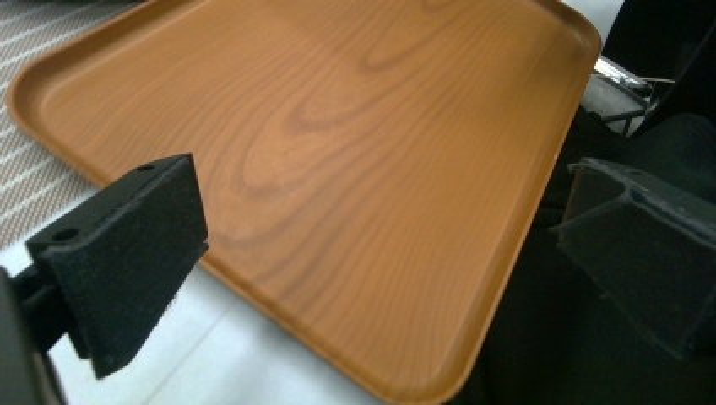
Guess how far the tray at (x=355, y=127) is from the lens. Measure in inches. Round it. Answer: 9 in
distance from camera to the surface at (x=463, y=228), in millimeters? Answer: 215 mm
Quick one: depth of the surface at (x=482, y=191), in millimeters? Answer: 231 mm
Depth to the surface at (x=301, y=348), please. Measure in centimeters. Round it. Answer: 17 cm
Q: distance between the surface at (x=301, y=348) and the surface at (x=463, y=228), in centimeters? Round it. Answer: 11 cm
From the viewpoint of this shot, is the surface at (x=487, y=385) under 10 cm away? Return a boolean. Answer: false
